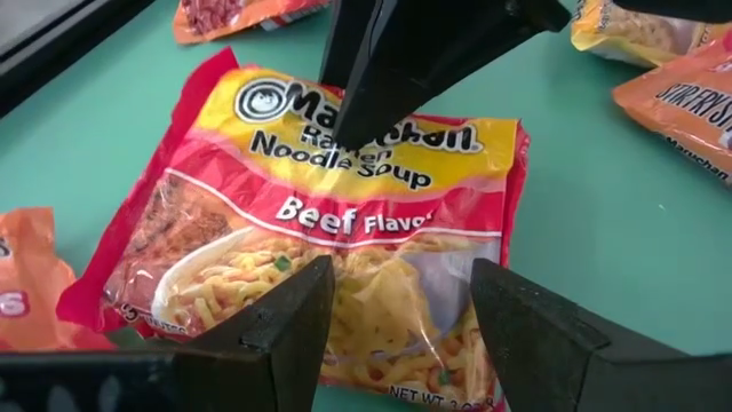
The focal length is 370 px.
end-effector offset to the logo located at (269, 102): 45mm to the left, 46mm up and 38mm forward
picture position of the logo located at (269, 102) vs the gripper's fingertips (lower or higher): higher
